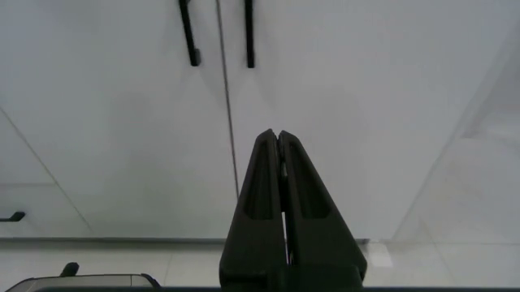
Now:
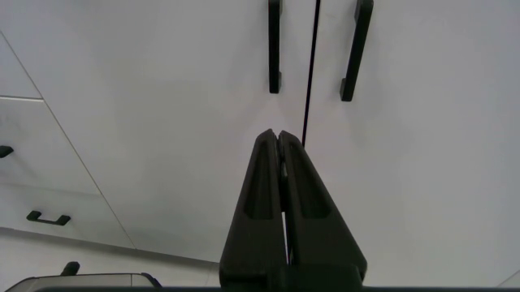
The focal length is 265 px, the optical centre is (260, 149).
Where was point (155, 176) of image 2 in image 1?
[106, 156]
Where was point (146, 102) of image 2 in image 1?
[88, 84]
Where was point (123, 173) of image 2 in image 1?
[75, 157]
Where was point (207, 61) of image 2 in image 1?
[137, 43]
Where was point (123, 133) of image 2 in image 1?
[71, 116]
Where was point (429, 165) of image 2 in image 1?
[329, 119]
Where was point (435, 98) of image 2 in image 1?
[319, 61]
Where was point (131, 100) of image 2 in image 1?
[74, 83]
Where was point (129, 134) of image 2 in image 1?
[76, 117]
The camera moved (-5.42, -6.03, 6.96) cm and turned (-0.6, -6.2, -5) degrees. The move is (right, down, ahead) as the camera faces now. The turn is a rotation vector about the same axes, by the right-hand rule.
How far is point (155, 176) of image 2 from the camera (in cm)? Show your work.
Match in image 1: (106, 156)
Lens distortion: small
Without the rotation = (106, 156) rotated by (0.6, 6.2, 5) degrees = (142, 141)
Shift in y = 141 − 176 = -35 px
Pixels from centre = 141 − 149 = -8 px
Depth = (focal length × move down − pixels from centre × move ahead) ÷ shift = (265 × (-6.03) − (-8) × 6.96) ÷ (-35) = (-1597.95 − (-55.68)) ÷ (-35) = -1542.27 ÷ (-35) = 44.1 cm
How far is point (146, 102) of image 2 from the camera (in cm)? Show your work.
Match in image 1: (88, 84)
Lens distortion: small
Without the rotation = (88, 84) rotated by (0.6, 6.2, 5) degrees = (132, 72)
Shift in y = 72 − 102 = -30 px
Pixels from centre = 72 − 149 = -77 px
Depth = (focal length × move down − pixels from centre × move ahead) ÷ shift = (265 × (-6.03) − (-77) × 6.96) ÷ (-30) = (-1597.95 − (-535.92)) ÷ (-30) = -1062.03 ÷ (-30) = 35.4 cm
